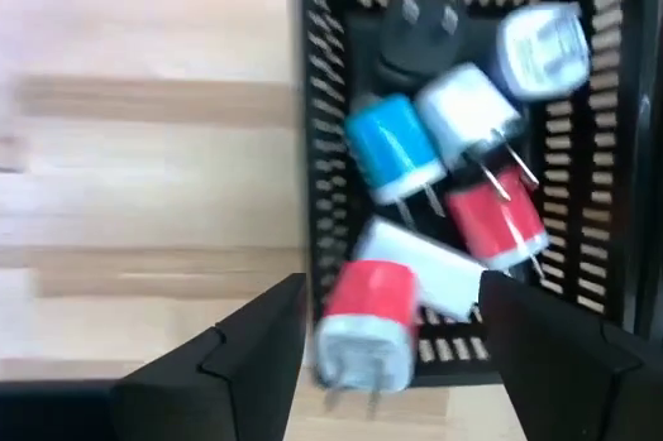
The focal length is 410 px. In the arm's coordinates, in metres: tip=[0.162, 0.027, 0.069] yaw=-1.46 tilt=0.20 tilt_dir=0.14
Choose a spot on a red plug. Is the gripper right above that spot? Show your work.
Red plug: at (500, 221)
Where the gripper would land: (396, 268)
Gap right in the image ~ 0.043 m
Gap up in the image ~ 0.012 m
Image right, in the arm's axes = (cos(yaw), sin(yaw)) = (cos(-1.46), sin(-1.46)) = (0.111, -0.994)
Image up, in the arm's axes = (-sin(yaw), cos(yaw)) = (0.994, 0.111)
Move = gap right * image right + gap up * image up = 0.043 * (0.111, -0.994) + 0.012 * (0.994, 0.111) = (0.017, -0.041) m
Target = tip + move = (0.162, 0.027) + (0.017, -0.041) = (0.179, -0.014) m
Distance to move = sqrt(0.017**2 + (-0.041)**2) = 0.044 m
Lined up (within 0.02 m)? 0.044 >= 0.02, so no
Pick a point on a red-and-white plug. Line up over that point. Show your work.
Red-and-white plug: at (373, 315)
Where the gripper would land: (396, 268)
Gap right in the image ~ -0.008 m
Gap up in the image ~ -0.009 m
Image right, in the arm's axes = (cos(yaw), sin(yaw)) = (cos(-1.46), sin(-1.46)) = (0.111, -0.994)
Image up, in the arm's axes = (-sin(yaw), cos(yaw)) = (0.994, 0.111)
Move = gap right * image right + gap up * image up = -0.008 * (0.111, -0.994) + (-0.009) * (0.994, 0.111) = (-0.010, 0.007) m
Target = tip + move = (0.162, 0.027) + (-0.010, 0.007) = (0.152, 0.034) m
Distance to move = sqrt((-0.010)**2 + 0.007**2) = 0.012 m
Lined up before the move (within 0.02 m)? 0.012 < 0.02, so yes
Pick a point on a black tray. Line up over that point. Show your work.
Black tray: at (596, 190)
Where the gripper would land: (396, 268)
Gap right in the image ~ 0.075 m
Gap up in the image ~ 0.025 m
Image right, in the arm's axes = (cos(yaw), sin(yaw)) = (cos(-1.46), sin(-1.46)) = (0.111, -0.994)
Image up, in the arm's axes = (-sin(yaw), cos(yaw)) = (0.994, 0.111)
Move = gap right * image right + gap up * image up = 0.075 * (0.111, -0.994) + 0.025 * (0.994, 0.111) = (0.033, -0.072) m
Target = tip + move = (0.162, 0.027) + (0.033, -0.072) = (0.195, -0.045) m
Distance to move = sqrt(0.033**2 + (-0.072)**2) = 0.079 m
Lined up before the move (within 0.02 m)? 0.079 >= 0.02, so no
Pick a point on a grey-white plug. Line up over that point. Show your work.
Grey-white plug: at (544, 51)
Where the gripper would land: (396, 268)
Gap right in the image ~ 0.054 m
Gap up in the image ~ 0.075 m
Image right, in the arm's axes = (cos(yaw), sin(yaw)) = (cos(-1.46), sin(-1.46)) = (0.111, -0.994)
Image up, in the arm's axes = (-sin(yaw), cos(yaw)) = (0.994, 0.111)
Move = gap right * image right + gap up * image up = 0.054 * (0.111, -0.994) + 0.075 * (0.994, 0.111) = (0.081, -0.045) m
Target = tip + move = (0.162, 0.027) + (0.081, -0.045) = (0.243, -0.018) m
Distance to move = sqrt(0.081**2 + (-0.045)**2) = 0.093 m
Lined up before the move (within 0.02 m)? 0.093 >= 0.02, so no
